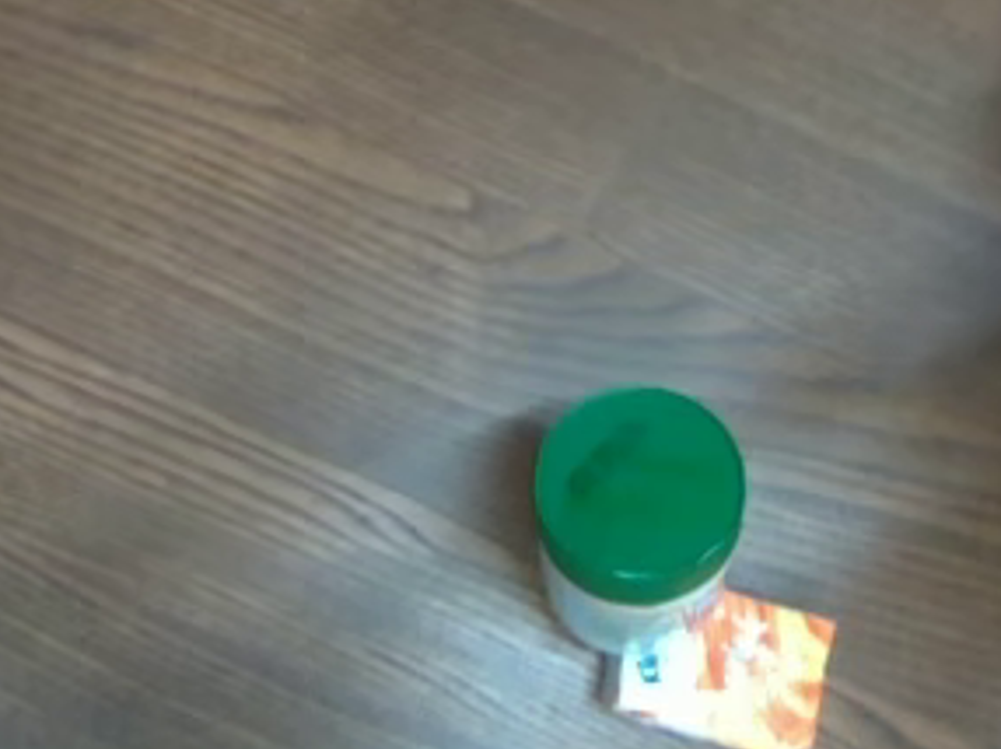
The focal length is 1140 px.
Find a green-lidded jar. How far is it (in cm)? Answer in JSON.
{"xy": [642, 467], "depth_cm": 35.5}
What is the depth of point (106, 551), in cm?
40.5
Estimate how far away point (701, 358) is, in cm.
46.0
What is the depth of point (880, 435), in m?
0.47
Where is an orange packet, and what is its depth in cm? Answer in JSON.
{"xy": [719, 684], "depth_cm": 40.4}
